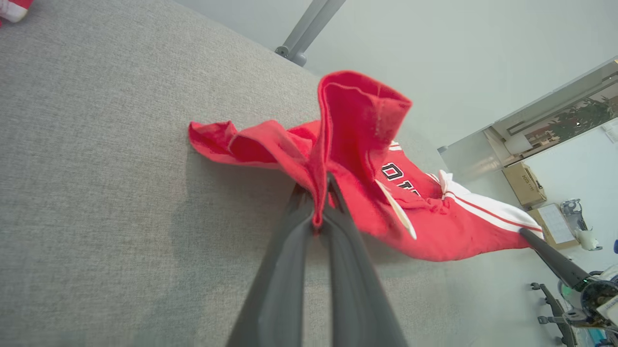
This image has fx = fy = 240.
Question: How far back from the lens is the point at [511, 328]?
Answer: 135.4 centimetres.

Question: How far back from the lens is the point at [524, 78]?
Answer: 77.5 centimetres.

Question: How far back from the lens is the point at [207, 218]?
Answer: 18.4 centimetres.

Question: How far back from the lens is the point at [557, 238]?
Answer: 260.0 centimetres.

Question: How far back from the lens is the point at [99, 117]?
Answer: 16.5 centimetres.

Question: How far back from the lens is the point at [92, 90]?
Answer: 17.0 centimetres.

